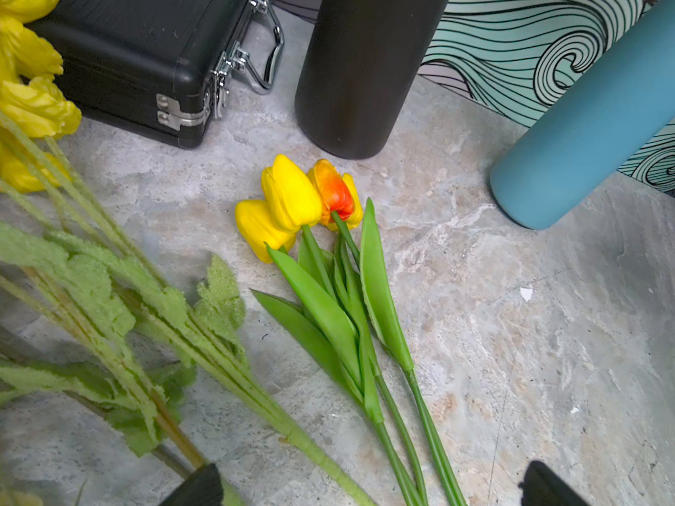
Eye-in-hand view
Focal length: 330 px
**Quick one: is the yellow bloom @ x=293, y=197 under 7 centimeters wide? Return a boolean.**
True

**what depth is the yellow bloom @ x=293, y=197 at
(Unit: cm)**
21.1

**Let me check the distance from the yellow bloom @ x=293, y=197 to the yellow tulip bud @ x=23, y=2. (Unit: cm)**
16.6

